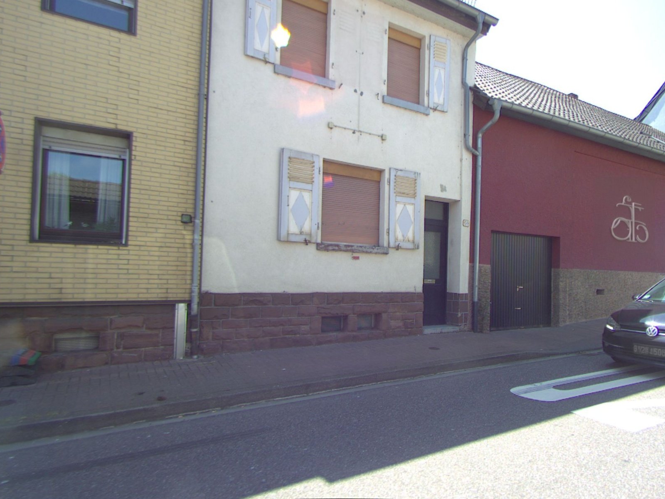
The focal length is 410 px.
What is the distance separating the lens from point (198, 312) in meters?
5.93

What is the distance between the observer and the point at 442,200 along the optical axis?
8.70 metres

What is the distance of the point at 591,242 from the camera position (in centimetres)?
1079

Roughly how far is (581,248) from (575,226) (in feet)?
1.90

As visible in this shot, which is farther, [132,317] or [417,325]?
[417,325]

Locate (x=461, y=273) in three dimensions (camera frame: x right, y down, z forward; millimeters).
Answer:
(2697, 476, 8413)

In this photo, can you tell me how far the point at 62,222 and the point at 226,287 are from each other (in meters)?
2.33

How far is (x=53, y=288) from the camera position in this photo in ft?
16.7

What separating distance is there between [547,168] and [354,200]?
553cm

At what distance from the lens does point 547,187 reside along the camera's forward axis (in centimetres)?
984

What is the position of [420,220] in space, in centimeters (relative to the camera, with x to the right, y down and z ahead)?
(173, -54, 796)

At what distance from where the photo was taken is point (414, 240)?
25.6ft

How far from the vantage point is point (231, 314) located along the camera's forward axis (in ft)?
20.3

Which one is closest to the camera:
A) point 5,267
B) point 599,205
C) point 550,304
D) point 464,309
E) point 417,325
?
point 5,267

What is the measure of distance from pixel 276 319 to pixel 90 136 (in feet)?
11.6

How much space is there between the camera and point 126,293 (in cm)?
550

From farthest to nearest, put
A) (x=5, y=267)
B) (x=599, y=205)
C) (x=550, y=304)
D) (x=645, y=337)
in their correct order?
(x=599, y=205)
(x=550, y=304)
(x=645, y=337)
(x=5, y=267)

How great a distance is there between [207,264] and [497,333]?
5.88m

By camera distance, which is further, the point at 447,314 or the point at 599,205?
the point at 599,205

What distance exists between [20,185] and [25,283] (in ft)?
3.68

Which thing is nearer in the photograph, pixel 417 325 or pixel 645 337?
pixel 645 337

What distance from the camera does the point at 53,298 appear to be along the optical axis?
16.8 feet

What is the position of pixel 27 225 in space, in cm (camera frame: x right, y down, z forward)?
(-366, -28, 504)
